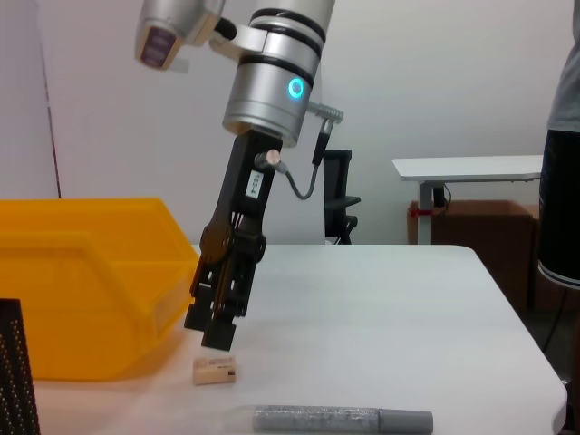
Locate the tan eraser and estimate the distance from the camera (m). -> (215, 368), 0.41 m
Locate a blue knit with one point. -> Not in the image
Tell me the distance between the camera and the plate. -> Plate not visible
